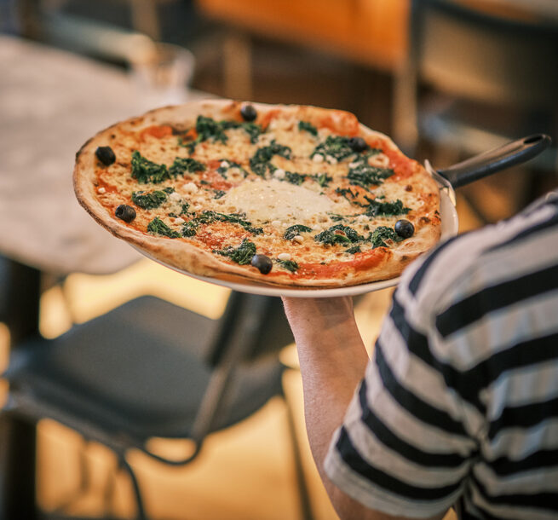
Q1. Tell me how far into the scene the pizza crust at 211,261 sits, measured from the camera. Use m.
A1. 0.911

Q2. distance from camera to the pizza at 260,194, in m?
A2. 1.030

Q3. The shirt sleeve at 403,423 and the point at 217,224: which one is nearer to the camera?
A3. shirt sleeve at 403,423

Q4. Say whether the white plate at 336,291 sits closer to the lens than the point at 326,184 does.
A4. yep

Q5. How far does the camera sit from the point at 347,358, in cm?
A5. 89.9

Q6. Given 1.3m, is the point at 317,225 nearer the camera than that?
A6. yep

